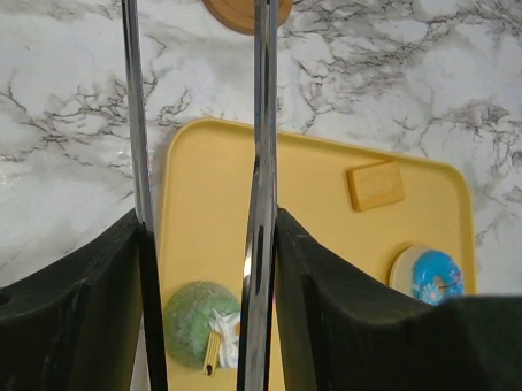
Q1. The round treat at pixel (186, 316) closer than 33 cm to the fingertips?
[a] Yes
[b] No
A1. a

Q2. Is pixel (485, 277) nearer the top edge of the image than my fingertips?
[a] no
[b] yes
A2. a

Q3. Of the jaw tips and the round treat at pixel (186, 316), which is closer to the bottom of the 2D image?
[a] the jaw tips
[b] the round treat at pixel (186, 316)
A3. b

